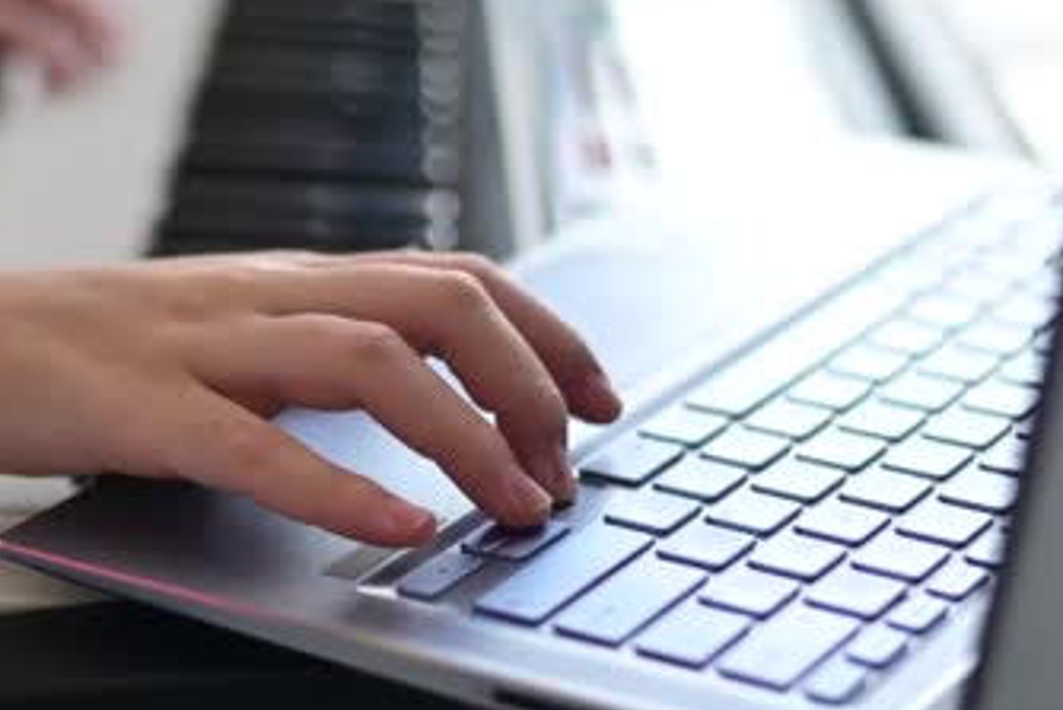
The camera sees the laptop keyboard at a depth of 617 mm.
